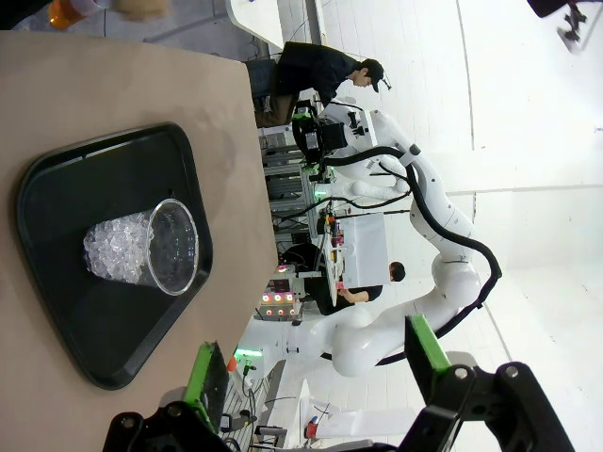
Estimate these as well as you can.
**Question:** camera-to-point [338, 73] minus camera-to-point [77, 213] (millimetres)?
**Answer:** The gap is 1843 millimeters.

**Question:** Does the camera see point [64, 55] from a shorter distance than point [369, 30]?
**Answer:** Yes.

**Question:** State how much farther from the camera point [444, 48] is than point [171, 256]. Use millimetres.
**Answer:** Something like 2668 millimeters.

